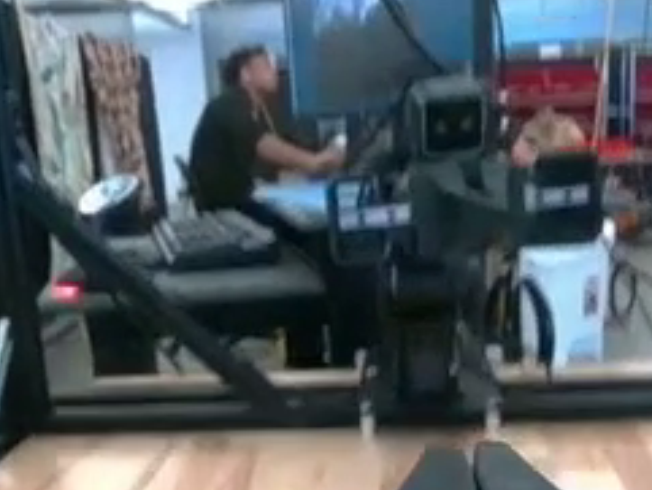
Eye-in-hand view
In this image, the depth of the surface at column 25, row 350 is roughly 0.78 m.
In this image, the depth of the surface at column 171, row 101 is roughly 5.18 m.
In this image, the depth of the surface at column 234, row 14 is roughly 5.02 m.
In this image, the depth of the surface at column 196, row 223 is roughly 1.45 m.
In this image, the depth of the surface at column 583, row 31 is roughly 5.16 m.
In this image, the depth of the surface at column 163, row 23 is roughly 5.11 m.
